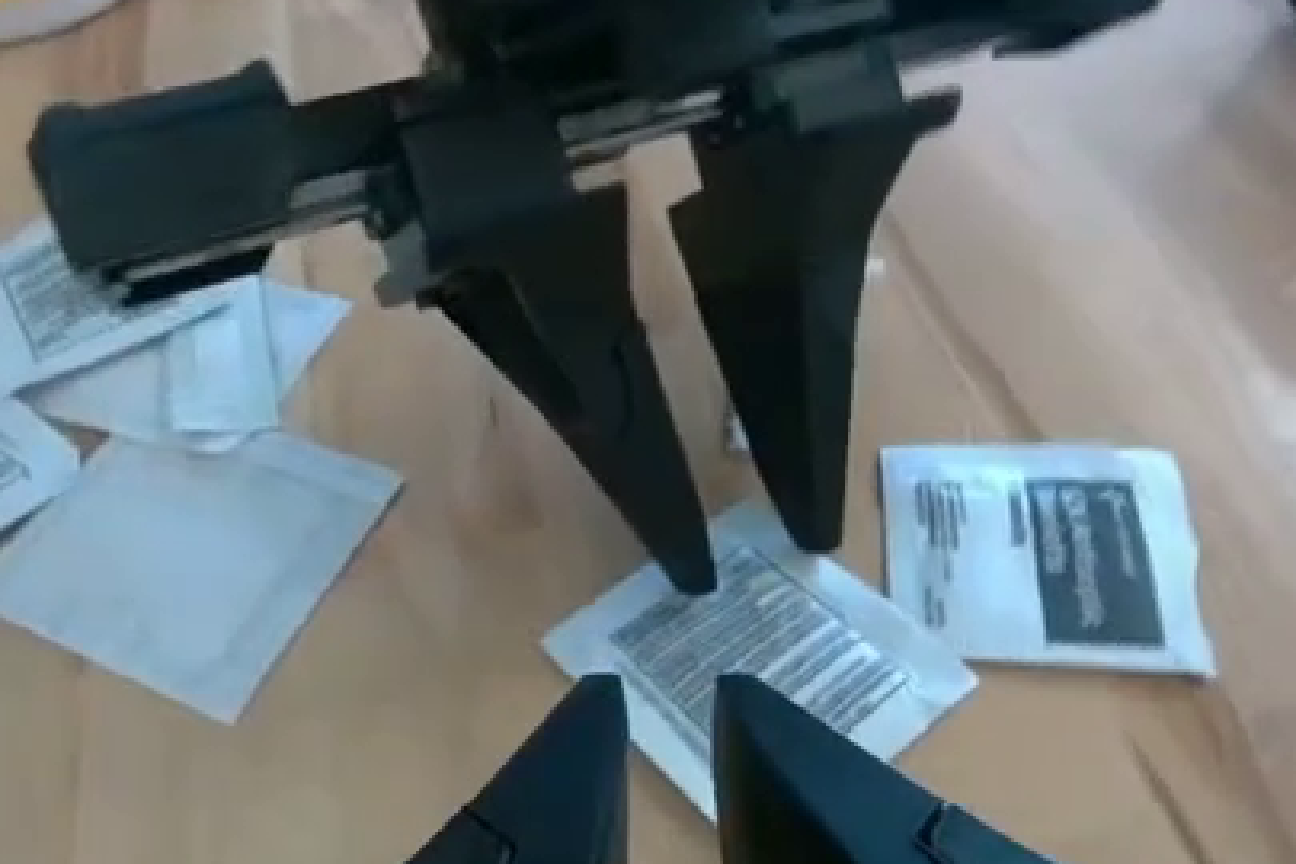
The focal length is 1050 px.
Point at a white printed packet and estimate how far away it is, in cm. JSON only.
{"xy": [1038, 529], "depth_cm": 19.6}
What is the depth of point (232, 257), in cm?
15.6
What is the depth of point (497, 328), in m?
0.18
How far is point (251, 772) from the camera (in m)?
0.17
